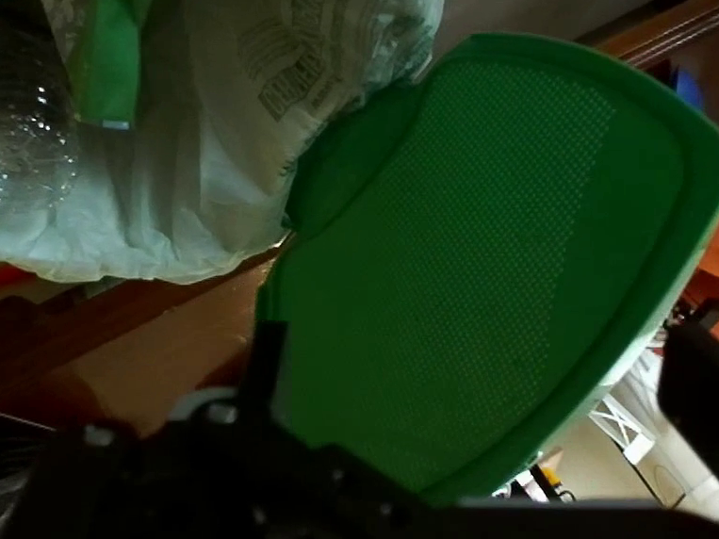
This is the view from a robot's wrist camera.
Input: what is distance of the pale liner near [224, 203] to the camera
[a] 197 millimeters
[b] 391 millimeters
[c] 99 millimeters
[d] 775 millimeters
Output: b
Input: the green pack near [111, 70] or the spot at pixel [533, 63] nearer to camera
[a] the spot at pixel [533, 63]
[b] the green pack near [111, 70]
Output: b
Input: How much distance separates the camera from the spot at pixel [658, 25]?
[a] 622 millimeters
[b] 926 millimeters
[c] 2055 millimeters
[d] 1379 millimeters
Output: a
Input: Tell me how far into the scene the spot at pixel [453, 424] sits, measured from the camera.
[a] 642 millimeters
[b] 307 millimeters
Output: b
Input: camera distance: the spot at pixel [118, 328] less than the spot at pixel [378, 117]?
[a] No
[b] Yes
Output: a
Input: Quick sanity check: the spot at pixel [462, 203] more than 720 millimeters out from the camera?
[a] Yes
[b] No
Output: b
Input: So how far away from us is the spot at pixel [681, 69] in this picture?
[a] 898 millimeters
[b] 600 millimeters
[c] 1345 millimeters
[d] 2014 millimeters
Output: b
